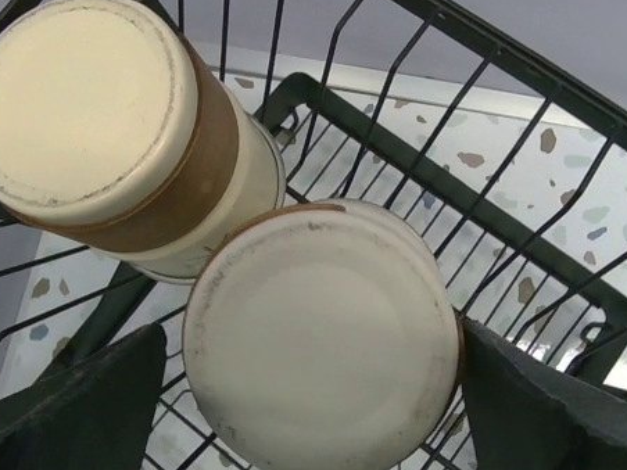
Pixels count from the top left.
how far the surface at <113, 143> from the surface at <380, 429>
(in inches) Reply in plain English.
The distance from the surface at <113, 143> to the surface at <380, 429> is 3.8 inches.

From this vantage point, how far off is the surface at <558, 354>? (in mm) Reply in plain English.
In camera coordinates, the surface at <558, 354> has a depth of 383 millimetres.

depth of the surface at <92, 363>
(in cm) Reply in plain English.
In camera coordinates, the surface at <92, 363> has a depth of 11.4 centimetres.

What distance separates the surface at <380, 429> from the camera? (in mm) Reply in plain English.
The depth of the surface at <380, 429> is 122 millimetres.

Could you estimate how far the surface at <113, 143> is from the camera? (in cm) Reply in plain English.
Looking through the camera, the surface at <113, 143> is about 14.0 centimetres away.

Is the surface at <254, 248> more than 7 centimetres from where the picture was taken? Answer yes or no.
Yes

